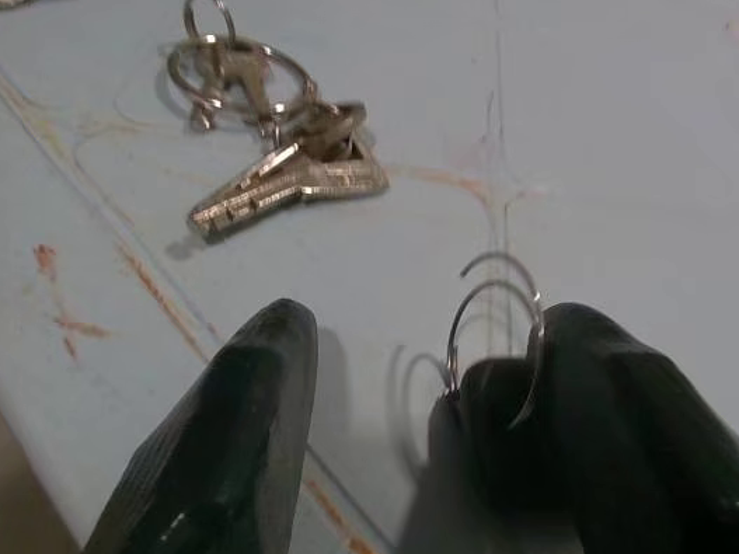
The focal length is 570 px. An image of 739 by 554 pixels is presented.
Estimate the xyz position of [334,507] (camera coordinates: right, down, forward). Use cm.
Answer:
(-0.6, 3.9, 9.7)

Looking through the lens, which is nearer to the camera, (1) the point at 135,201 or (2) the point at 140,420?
(2) the point at 140,420

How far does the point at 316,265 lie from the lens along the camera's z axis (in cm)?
13.0

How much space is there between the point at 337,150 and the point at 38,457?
9.4 cm

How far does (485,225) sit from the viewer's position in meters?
0.149

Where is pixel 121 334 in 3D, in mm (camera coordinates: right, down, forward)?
(-48, 11, 113)

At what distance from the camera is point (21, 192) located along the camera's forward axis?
0.130m

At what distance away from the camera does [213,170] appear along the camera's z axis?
0.142 meters

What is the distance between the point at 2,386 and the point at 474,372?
0.086 meters

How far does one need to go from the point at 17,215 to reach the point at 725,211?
0.190 metres

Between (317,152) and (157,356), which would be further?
(317,152)

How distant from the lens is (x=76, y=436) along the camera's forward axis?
0.322ft

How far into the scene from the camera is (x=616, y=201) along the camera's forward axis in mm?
163

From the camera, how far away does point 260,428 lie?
66mm

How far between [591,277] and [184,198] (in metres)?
0.101

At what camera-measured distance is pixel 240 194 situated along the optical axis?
0.128 meters

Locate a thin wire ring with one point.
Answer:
[494, 335]

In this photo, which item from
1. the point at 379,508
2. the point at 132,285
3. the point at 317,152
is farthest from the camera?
the point at 317,152
